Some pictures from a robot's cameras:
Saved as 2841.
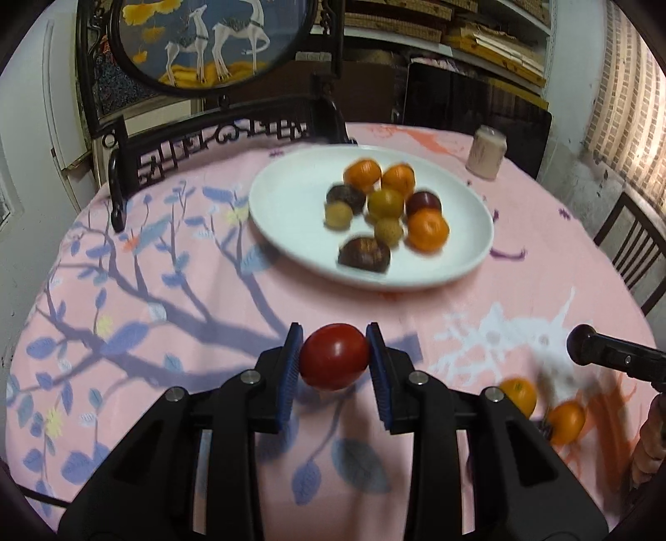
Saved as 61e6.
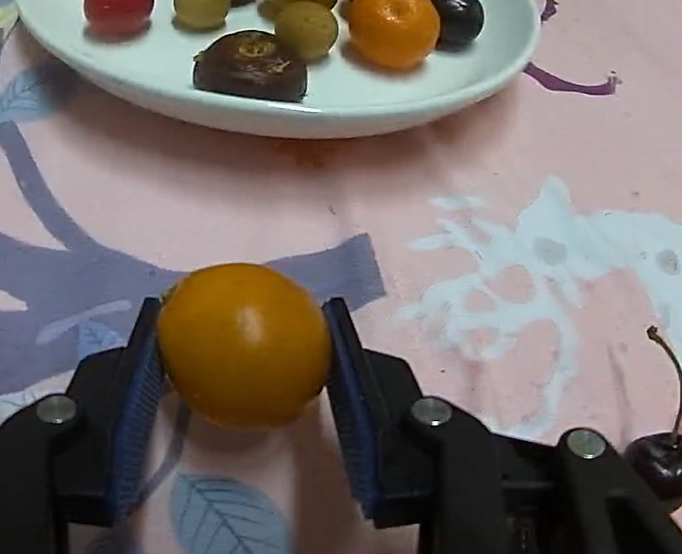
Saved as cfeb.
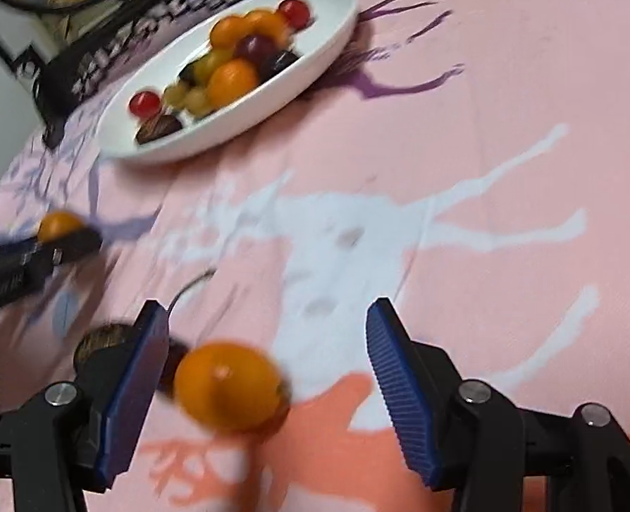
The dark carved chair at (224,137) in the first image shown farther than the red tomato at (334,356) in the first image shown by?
Looks like 0.231 metres.
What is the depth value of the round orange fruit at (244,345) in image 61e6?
About 0.097 metres.
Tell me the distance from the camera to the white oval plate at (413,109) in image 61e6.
It's roughly 0.158 metres from the lens.
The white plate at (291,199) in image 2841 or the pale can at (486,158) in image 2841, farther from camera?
I'd go with the pale can.
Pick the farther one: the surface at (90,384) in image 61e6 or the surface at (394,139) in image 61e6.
Looks like the surface at (394,139) in image 61e6.
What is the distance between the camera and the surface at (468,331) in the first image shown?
Looks like 0.179 metres.
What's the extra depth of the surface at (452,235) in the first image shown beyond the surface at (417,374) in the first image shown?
The surface at (452,235) in the first image shown sits 0.169 metres further back.
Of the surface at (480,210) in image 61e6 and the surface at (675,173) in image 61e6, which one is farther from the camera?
the surface at (675,173) in image 61e6
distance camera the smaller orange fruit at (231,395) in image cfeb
Estimated at 0.143 metres.
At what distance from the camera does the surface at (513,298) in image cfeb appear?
Estimated at 0.146 metres.
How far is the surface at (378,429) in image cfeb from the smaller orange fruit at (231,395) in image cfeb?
My estimate is 0.052 metres.
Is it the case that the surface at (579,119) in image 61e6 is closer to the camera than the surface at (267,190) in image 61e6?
No
